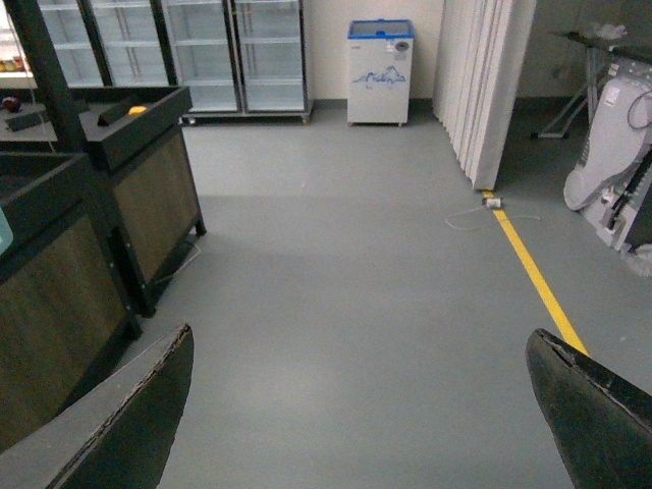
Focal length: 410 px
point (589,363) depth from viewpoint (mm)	84
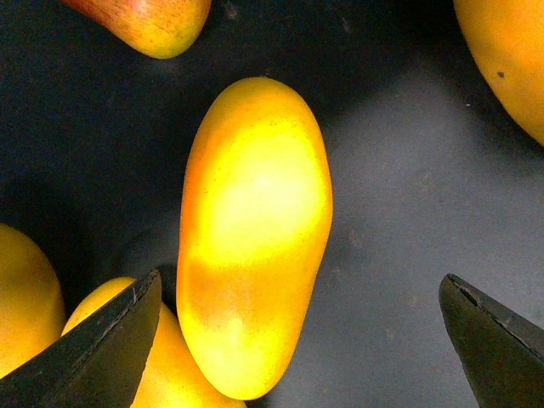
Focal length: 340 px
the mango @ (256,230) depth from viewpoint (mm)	112
